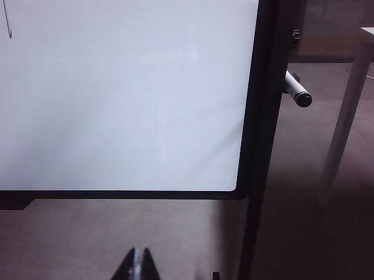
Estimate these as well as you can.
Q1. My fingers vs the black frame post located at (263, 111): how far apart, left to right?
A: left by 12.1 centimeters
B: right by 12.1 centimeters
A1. B

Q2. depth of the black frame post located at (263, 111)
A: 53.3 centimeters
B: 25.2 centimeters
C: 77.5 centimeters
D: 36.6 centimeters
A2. D

